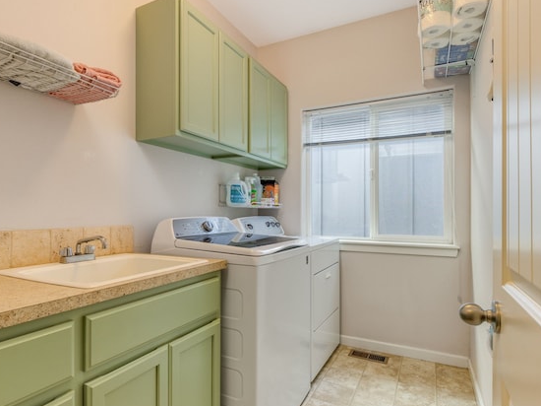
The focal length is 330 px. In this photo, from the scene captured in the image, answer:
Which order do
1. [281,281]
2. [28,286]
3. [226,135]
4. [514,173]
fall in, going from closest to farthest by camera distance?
[514,173] → [28,286] → [281,281] → [226,135]

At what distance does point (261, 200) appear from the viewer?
287 cm

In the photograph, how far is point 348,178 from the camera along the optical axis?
2.99 m

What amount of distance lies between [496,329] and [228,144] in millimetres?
1768

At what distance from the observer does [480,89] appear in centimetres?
206

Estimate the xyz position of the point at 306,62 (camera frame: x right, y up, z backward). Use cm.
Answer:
(32, 127, -307)

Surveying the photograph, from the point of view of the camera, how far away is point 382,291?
2.73 meters

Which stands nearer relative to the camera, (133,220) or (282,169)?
(133,220)

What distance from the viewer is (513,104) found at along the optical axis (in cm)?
62

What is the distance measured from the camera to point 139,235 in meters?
1.89

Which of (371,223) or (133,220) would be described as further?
(371,223)

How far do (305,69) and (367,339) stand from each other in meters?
2.43

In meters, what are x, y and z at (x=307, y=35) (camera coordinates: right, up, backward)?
(0.33, 1.51, -3.07)

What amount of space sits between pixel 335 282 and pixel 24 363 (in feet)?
7.45

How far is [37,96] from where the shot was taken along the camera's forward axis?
55.5 inches

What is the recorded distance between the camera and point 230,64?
2.23 m

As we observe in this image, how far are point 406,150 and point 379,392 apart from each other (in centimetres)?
183

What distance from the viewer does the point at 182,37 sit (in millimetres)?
1794

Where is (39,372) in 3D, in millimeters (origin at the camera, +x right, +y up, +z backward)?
(-597, -439, -802)

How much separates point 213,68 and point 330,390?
7.11 ft

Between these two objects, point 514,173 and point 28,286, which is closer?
point 514,173

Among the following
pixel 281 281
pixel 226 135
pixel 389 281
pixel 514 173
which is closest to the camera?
pixel 514 173

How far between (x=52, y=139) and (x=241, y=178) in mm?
1601
